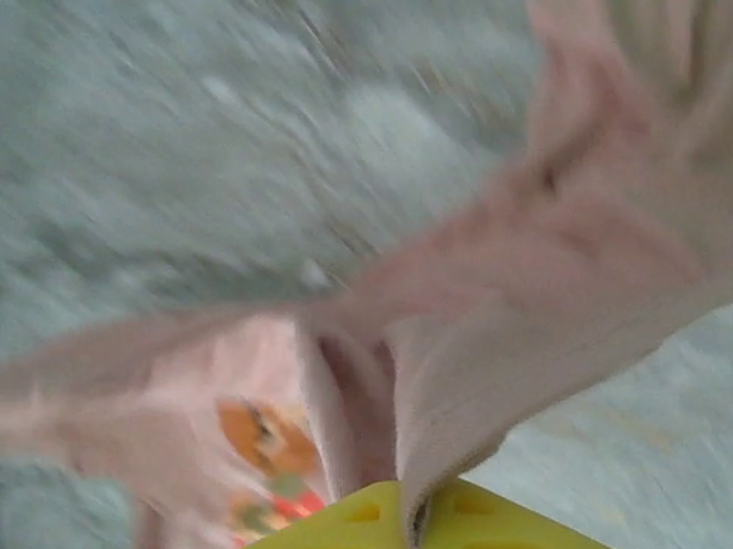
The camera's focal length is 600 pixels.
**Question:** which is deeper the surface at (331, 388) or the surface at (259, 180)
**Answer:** the surface at (259, 180)

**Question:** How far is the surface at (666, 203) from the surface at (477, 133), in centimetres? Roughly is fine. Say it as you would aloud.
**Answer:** twelve centimetres

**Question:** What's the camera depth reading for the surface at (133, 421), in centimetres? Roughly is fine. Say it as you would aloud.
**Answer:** forty-seven centimetres

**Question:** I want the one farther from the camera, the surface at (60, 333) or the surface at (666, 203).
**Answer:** the surface at (60, 333)

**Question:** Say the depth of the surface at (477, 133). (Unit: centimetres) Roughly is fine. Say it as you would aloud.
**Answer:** thirty-four centimetres

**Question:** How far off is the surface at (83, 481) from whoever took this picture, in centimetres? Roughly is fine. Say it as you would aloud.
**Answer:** sixty centimetres

